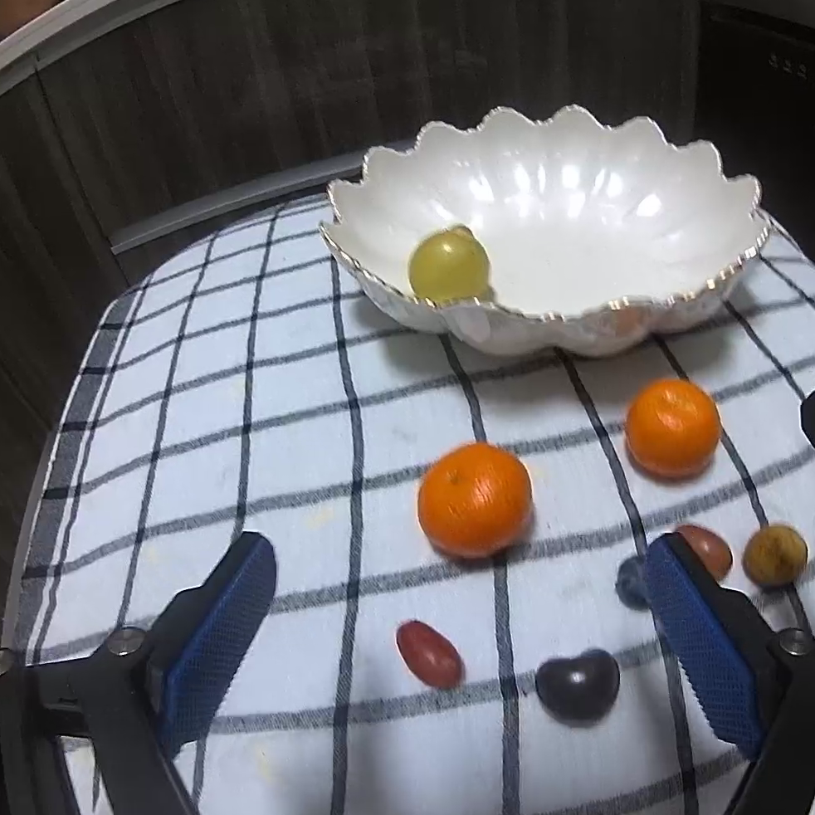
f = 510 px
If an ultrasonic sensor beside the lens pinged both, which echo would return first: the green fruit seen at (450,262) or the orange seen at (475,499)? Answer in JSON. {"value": "the orange"}
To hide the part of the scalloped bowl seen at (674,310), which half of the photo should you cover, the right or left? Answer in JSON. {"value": "right"}
